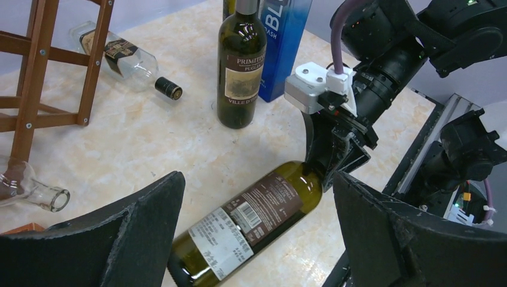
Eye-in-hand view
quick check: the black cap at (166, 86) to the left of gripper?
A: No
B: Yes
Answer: B
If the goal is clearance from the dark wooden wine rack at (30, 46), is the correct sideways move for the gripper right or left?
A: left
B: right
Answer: B
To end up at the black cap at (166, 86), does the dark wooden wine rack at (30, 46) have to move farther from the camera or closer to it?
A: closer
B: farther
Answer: B
